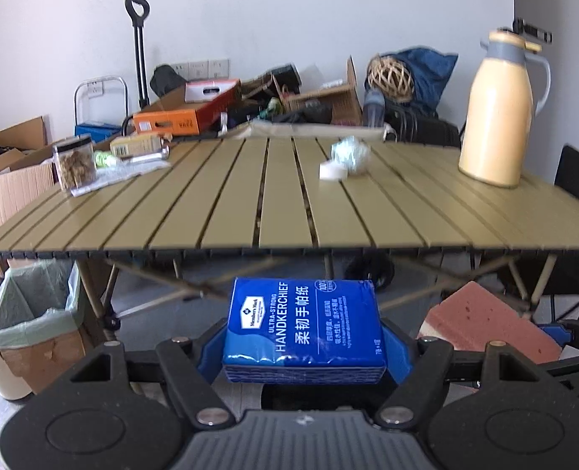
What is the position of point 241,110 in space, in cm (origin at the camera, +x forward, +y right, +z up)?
(88.1, -14.7, 37.1)

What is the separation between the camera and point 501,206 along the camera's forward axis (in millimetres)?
421

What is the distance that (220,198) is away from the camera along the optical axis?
0.417m

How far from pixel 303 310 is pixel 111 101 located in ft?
4.800

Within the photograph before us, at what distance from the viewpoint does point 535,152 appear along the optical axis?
6.550 feet

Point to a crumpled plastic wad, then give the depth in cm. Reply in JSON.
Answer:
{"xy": [351, 158], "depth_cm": 47.9}

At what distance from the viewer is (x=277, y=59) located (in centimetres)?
115.1

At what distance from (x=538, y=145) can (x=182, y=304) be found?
2.799 meters

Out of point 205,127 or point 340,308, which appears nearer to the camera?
point 340,308

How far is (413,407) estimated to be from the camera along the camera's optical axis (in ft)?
0.192

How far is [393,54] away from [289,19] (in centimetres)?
44.3

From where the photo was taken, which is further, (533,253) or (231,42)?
(231,42)

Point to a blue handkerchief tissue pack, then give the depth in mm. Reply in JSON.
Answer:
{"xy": [304, 330], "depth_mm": 122}

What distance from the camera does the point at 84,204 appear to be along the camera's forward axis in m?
0.423

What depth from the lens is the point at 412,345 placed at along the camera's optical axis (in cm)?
10.0

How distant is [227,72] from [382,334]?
4.295 ft

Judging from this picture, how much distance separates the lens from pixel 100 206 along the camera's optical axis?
16.33 inches

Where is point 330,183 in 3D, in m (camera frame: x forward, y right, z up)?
(0.474, 0.062, 0.079)

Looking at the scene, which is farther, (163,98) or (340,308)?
(163,98)
